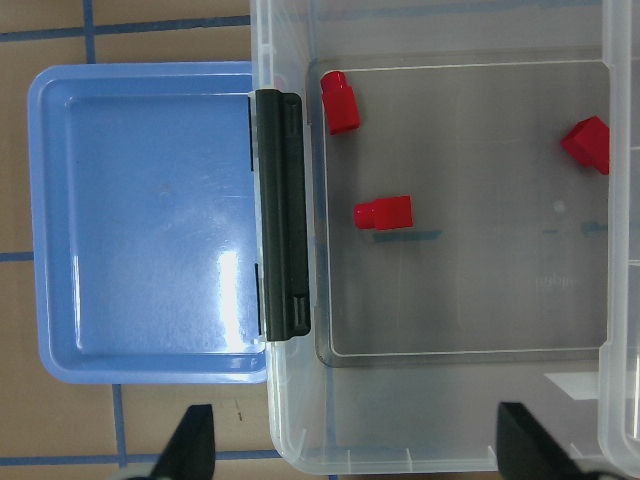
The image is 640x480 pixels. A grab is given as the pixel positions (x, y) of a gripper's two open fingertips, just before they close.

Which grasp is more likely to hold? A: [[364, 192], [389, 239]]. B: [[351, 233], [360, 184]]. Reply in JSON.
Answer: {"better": "A", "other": "blocked"}

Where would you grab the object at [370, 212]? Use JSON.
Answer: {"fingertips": [[378, 189], [382, 238]]}

